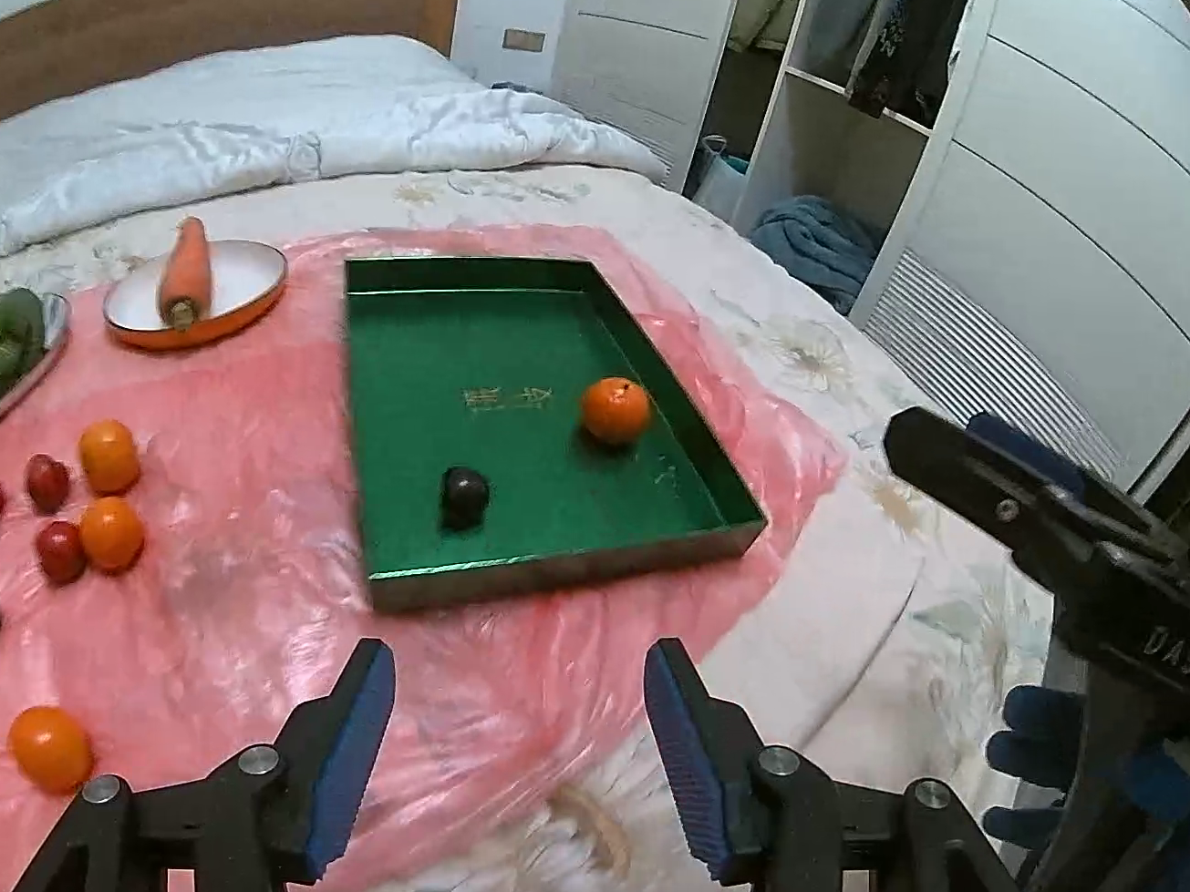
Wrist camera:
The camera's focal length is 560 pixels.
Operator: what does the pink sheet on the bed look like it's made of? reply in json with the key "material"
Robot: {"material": "plastic"}
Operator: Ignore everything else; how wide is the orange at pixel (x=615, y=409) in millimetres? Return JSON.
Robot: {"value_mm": 46}
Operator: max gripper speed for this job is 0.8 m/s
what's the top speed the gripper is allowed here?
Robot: 0.8 m/s
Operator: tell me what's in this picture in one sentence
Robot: a bed spread with a pink sheet holds a green tray with an orange fruit and a dark round item in it, with more fruit and dishes to the left, gripper jaws in front and an open wardrobe behind.
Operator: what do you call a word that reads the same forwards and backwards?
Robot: a palindrome
